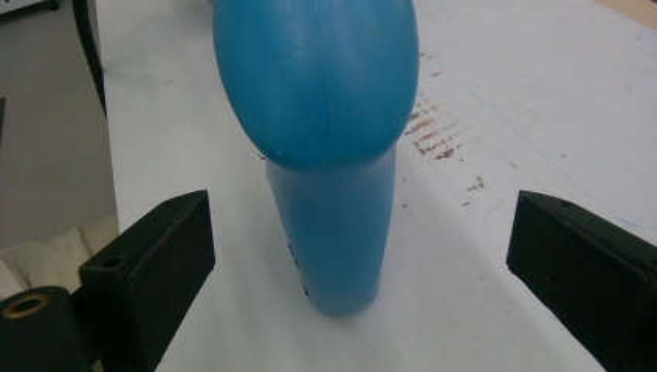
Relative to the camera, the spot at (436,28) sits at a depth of 34.8 centimeters.
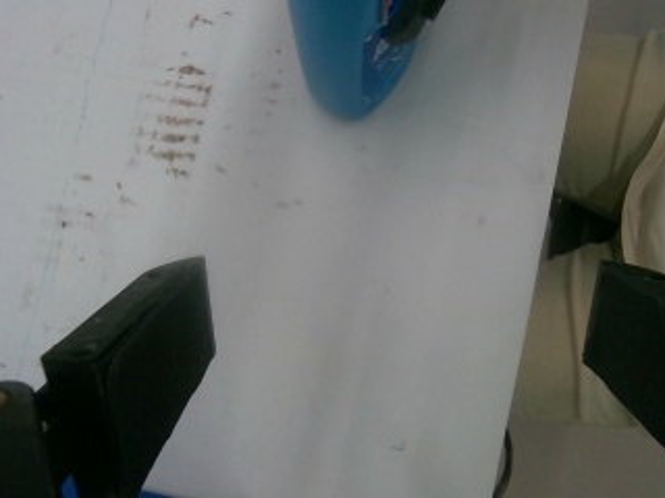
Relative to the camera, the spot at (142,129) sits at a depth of 28.7 centimeters.
